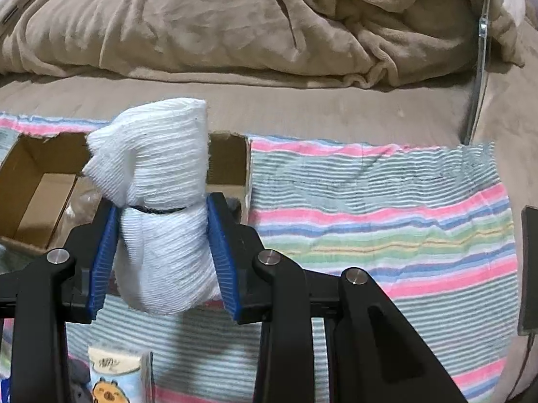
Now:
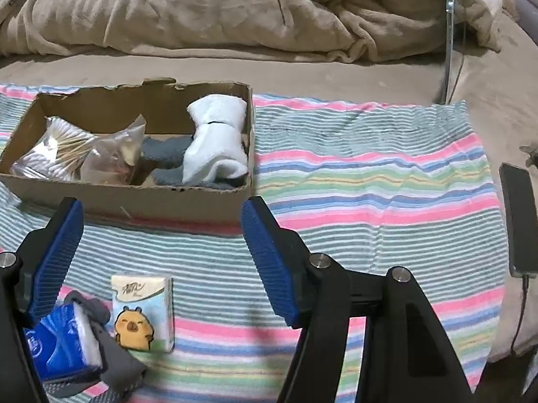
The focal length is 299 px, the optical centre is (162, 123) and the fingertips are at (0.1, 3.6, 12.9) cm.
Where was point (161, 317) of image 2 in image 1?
[136, 392]
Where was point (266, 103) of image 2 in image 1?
[271, 148]
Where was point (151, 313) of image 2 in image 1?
[126, 387]
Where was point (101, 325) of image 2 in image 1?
[81, 386]
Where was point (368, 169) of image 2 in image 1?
[382, 233]
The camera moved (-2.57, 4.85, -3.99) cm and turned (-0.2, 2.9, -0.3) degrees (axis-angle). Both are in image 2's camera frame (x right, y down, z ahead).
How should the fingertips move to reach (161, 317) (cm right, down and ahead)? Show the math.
Match in image 1: (136, 392)
Lens distortion: too large to triangulate
Depth ≈ 18.7 cm
Right of the camera ≈ -0.1 cm
Down from the camera ≈ 14.4 cm
From the fingertips = (right, down, depth) − fingertips = (-0.1, 14.4, 18.7) − (0.1, 3.6, 12.9) = (-0.2, 10.8, 5.8) cm
Between the fingers? no
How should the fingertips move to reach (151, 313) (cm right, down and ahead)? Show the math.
Match in image 1: (126, 387)
Lens distortion: too large to triangulate
Depth ≈ 19.0 cm
Right of the camera ≈ -0.8 cm
Down from the camera ≈ 14.2 cm
From the fingertips = (right, down, depth) − fingertips = (-0.8, 14.2, 19.0) − (0.1, 3.6, 12.9) = (-0.9, 10.6, 6.1) cm
Between the fingers? no
